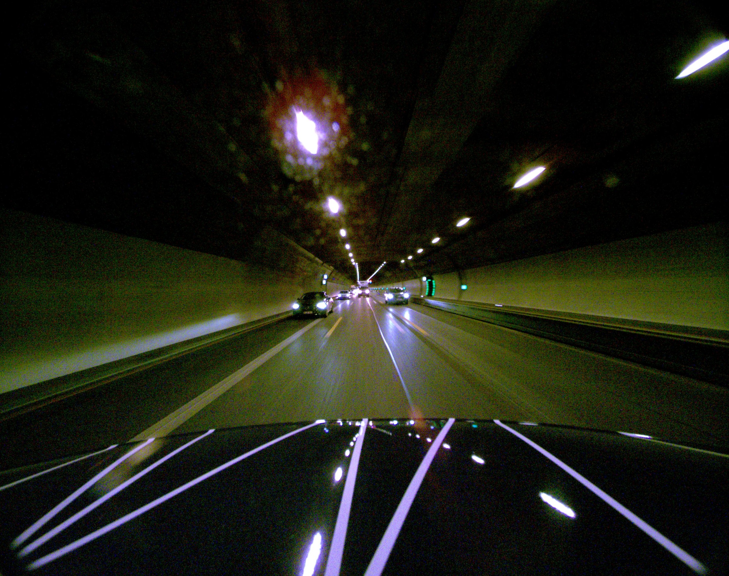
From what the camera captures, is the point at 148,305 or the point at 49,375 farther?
the point at 148,305

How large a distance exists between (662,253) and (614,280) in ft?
6.31

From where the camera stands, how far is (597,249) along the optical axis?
10445 mm

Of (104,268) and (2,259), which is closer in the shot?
(2,259)

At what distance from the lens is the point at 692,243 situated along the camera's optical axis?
7.51 metres

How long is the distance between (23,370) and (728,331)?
15552 millimetres

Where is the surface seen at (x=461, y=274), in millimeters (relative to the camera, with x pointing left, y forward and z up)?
(-9452, 25266, 1586)

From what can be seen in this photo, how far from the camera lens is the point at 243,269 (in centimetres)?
1246

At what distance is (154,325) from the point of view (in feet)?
23.4

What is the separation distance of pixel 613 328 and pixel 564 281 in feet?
13.7

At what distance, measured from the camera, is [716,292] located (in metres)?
7.13

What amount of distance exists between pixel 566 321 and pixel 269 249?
15.0 metres

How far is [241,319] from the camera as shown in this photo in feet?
39.0

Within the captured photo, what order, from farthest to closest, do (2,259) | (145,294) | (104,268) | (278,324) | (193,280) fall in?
(278,324) > (193,280) > (145,294) > (104,268) > (2,259)

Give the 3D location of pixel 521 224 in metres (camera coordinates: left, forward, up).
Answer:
(-7.87, 13.00, 3.36)

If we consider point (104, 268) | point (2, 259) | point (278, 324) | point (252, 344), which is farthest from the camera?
point (278, 324)

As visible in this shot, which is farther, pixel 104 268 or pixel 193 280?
pixel 193 280

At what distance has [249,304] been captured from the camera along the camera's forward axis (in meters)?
13.1

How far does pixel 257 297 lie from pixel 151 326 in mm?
7195

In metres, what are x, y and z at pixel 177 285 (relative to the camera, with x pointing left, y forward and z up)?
(6.02, 8.16, 0.17)

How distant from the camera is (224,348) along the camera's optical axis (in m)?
7.86

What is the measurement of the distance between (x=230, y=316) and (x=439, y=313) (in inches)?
455

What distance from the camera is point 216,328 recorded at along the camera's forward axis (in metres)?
9.76
